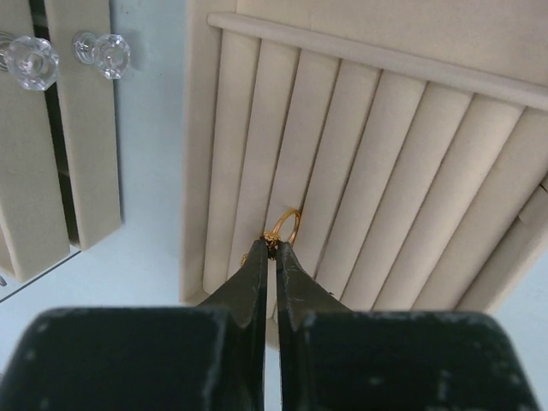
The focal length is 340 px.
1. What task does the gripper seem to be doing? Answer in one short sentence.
It seems to be picking up a ring from a jewelry tray or placing it there.
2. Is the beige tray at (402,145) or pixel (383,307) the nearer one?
beige tray at (402,145)
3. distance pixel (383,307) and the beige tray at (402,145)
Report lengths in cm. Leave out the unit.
7.6
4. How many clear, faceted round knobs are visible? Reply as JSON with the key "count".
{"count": 2}
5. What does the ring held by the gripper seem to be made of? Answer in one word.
Gold
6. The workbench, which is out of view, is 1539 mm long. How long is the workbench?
1539 mm
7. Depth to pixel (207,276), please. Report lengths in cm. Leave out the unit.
19.1
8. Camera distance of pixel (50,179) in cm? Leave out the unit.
16.3
